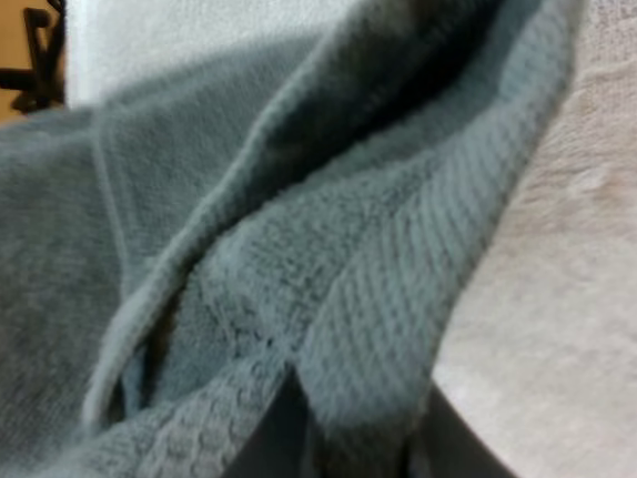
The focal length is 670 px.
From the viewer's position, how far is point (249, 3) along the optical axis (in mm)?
451

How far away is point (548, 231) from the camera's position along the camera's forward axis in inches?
12.06

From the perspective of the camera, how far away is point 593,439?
29.7 centimetres

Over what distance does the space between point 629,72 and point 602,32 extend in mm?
22

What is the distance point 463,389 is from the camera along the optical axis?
34.3cm

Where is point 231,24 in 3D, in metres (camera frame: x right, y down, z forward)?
(-0.059, -0.146, 0.465)

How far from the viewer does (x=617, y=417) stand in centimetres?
28.9

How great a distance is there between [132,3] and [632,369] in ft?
1.513

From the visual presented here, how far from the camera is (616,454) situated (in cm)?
29.0

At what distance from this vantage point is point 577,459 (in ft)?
0.992

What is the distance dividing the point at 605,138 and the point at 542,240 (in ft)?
0.170

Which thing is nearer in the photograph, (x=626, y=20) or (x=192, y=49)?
(x=626, y=20)

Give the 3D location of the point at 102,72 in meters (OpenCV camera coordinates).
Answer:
(-0.187, -0.145, 0.594)

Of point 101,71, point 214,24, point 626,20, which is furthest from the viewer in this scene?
point 101,71

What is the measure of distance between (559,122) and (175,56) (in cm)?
31.3

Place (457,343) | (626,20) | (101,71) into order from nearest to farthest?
(626,20) → (457,343) → (101,71)

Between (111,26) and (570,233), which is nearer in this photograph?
(570,233)

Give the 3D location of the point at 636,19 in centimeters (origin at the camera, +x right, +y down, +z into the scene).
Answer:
(12.8, -8.9, 27.6)

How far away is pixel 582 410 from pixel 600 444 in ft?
0.051

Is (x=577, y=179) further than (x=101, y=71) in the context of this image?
No

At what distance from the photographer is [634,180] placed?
0.915 ft

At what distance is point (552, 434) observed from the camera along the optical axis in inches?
12.21

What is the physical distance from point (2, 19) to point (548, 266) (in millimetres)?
1992
